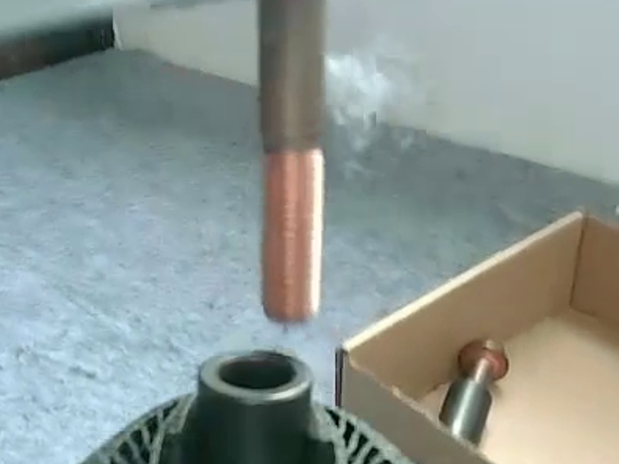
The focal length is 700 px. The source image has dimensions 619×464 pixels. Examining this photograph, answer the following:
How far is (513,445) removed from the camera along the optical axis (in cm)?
27.7

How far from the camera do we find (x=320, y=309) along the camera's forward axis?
36.0 cm

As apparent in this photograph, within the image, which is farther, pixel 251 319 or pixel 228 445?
pixel 251 319

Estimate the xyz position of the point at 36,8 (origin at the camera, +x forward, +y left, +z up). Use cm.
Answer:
(5.6, 2.1, 1.7)

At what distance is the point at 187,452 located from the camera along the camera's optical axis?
107 mm

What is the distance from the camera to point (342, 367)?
254 mm

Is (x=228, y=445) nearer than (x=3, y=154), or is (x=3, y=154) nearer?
(x=228, y=445)

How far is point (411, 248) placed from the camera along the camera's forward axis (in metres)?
0.41

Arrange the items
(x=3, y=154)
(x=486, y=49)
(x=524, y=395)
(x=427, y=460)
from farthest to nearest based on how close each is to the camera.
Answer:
(x=3, y=154), (x=486, y=49), (x=524, y=395), (x=427, y=460)

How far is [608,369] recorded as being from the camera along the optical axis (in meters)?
0.32

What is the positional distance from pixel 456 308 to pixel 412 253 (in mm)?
115

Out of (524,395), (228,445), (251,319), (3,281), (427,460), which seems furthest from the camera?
(3,281)

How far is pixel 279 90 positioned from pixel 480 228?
1.139ft

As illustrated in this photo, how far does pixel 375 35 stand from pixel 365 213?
17.4cm

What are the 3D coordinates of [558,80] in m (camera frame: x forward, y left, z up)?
(0.476, -0.163, 0.098)

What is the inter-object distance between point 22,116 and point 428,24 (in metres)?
0.34

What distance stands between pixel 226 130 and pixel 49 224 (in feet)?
0.58

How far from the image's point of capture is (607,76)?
1.491ft

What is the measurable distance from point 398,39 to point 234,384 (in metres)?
0.47

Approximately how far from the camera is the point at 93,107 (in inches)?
24.64

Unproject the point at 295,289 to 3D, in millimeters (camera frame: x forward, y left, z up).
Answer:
(105, 2, -9)

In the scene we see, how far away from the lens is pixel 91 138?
0.56m

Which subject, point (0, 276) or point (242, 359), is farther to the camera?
point (0, 276)
